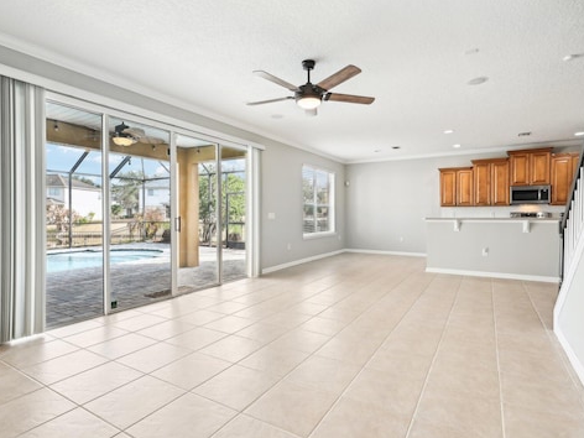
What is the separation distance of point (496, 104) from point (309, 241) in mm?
4693

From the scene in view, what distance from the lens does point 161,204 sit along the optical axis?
15.3 ft

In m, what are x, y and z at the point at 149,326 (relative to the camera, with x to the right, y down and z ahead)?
(-1.49, 1.12, 3.48)

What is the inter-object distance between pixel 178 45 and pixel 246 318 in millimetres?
2877

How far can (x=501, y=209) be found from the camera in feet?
25.3

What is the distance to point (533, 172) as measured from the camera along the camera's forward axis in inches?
277

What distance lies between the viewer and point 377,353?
2.73 m

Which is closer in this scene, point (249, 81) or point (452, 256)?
point (249, 81)

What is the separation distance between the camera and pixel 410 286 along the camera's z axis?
5.20 metres

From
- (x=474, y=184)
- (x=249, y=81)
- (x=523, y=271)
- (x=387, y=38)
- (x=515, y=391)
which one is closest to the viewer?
(x=515, y=391)

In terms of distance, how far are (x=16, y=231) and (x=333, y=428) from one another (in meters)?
3.19

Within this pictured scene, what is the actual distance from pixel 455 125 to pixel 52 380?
6483 mm

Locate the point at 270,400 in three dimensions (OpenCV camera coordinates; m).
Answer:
(-0.13, 1.14, 2.07)

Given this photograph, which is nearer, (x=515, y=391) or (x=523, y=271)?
(x=515, y=391)

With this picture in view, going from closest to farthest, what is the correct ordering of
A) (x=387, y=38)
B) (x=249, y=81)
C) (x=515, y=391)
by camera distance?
(x=515, y=391), (x=387, y=38), (x=249, y=81)

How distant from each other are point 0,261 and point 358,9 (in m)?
3.75

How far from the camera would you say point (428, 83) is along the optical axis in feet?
13.1

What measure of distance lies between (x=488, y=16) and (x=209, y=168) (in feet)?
15.8

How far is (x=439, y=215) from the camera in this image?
840cm

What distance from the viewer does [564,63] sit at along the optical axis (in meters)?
3.45

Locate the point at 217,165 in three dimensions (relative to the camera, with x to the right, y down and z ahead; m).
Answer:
(-1.22, -0.88, 5.41)

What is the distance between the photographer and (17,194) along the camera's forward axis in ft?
10.1

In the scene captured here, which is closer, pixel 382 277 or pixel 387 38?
pixel 387 38
